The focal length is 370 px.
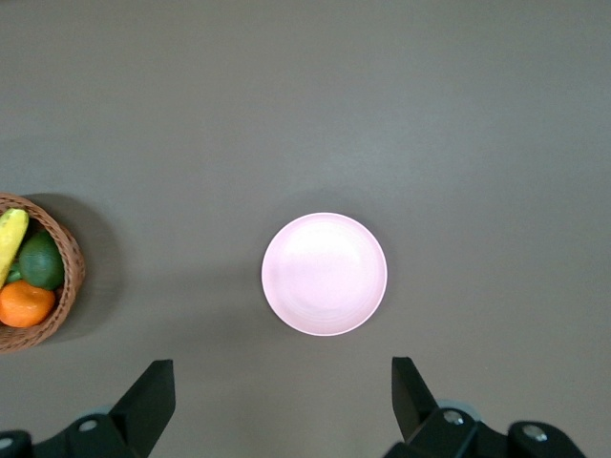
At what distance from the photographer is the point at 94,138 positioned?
602 millimetres

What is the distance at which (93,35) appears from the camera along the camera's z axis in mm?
592

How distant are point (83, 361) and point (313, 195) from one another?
0.48 meters

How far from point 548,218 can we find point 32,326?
2.752ft

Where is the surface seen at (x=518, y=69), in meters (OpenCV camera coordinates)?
(0.334, -0.256, 0.580)

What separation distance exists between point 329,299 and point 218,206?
0.24 meters

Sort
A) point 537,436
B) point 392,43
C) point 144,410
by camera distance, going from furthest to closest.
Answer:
point 392,43 > point 144,410 > point 537,436

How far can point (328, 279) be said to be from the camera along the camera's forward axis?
600 millimetres

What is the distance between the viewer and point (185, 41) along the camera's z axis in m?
0.59

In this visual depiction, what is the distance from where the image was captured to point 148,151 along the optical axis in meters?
0.60

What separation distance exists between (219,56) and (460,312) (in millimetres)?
572

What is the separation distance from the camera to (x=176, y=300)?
61.5 centimetres

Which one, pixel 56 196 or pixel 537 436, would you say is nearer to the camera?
pixel 537 436

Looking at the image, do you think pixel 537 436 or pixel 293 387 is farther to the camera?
pixel 293 387

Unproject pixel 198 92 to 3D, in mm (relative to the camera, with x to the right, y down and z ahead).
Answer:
(-177, -224, 594)

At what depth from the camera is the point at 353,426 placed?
62.2 cm

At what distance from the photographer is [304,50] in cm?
58.6
